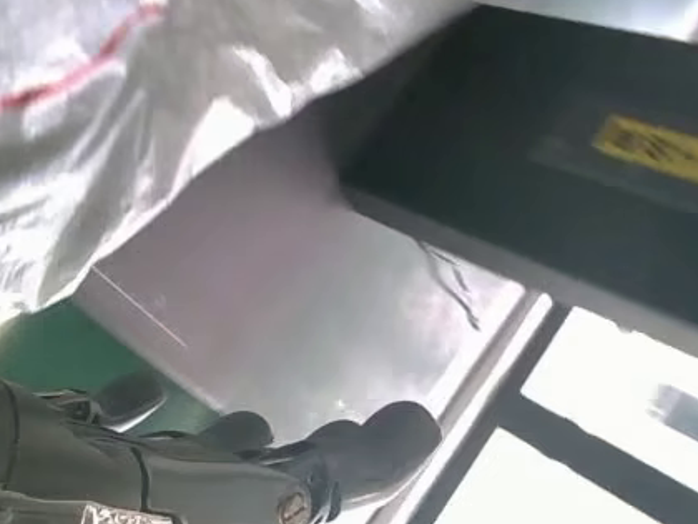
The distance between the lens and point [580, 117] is thirty centimetres.
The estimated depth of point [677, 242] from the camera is twenty-seven centimetres.
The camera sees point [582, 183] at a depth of twenty-nine centimetres.
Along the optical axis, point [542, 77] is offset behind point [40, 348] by eight centimetres.
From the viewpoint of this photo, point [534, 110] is thirty-one centimetres away.
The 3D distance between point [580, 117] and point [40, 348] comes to twenty-three centimetres.
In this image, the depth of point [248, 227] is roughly thirty centimetres.
